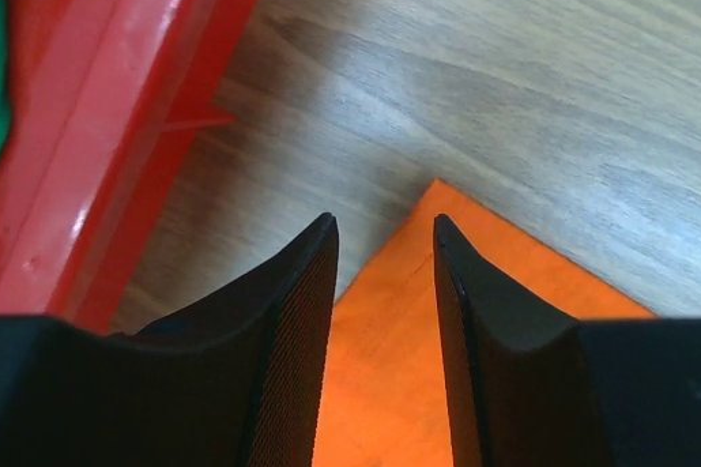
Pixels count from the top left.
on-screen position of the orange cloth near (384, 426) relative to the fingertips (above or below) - below
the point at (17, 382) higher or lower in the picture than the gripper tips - lower
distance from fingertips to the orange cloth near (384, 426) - 3 inches
